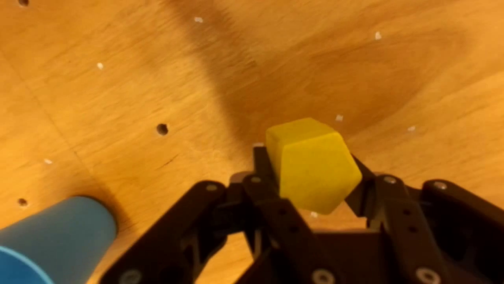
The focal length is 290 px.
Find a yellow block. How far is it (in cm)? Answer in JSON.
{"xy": [319, 176], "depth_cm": 13.1}
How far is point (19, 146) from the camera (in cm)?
25.9
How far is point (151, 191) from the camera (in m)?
0.25
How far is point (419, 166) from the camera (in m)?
0.22
